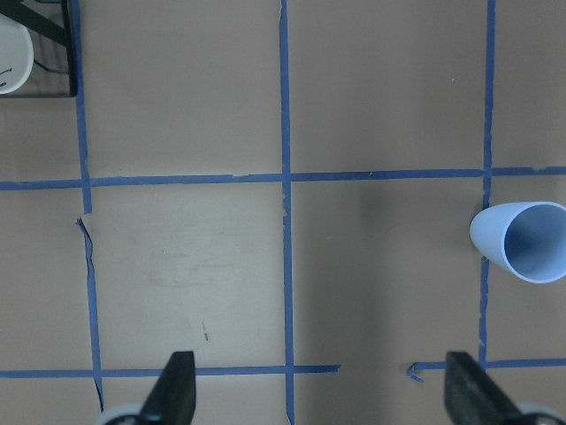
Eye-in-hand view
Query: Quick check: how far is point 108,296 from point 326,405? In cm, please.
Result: Straight line: 30.5 centimetres.
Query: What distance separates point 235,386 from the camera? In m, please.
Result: Estimated at 0.514 metres.
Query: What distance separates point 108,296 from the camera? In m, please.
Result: 0.504 metres.
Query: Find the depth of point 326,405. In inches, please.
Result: 20.3 inches from the camera.
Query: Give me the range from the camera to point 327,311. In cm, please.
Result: Around 50.6 centimetres.
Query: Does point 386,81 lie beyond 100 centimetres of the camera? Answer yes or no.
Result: No
